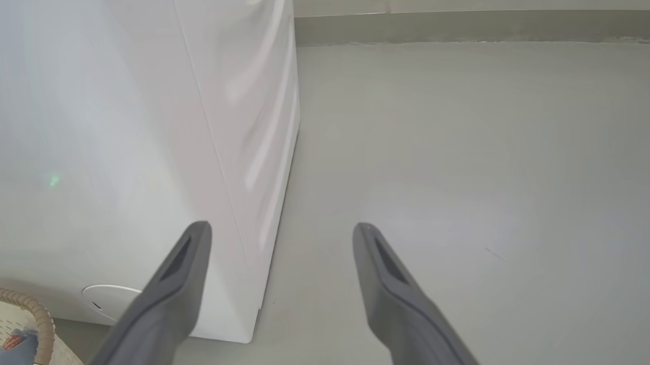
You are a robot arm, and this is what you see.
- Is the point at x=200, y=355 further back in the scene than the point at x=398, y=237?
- no
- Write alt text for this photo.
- Two grey gripper fingers above a grey floor beside a large white appliance and a partly visible woven basket.
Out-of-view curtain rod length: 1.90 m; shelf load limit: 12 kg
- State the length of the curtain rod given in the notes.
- The curtain rod is 1.90 m long.
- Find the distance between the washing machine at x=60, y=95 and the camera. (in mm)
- Close to 161 mm.
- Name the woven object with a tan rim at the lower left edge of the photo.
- A wicker basket
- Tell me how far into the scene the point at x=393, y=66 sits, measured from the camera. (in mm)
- About 874 mm from the camera.
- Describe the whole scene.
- A large white appliance, which looks like a washing machine, stands on a smooth grey floor at the left. Part of a woven basket shows in the lower left corner, and two grey gripper fingers reach in from the bottom. The rest of the floor is mostly bare, with a wall along the top.
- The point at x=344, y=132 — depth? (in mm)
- Estimated at 693 mm.
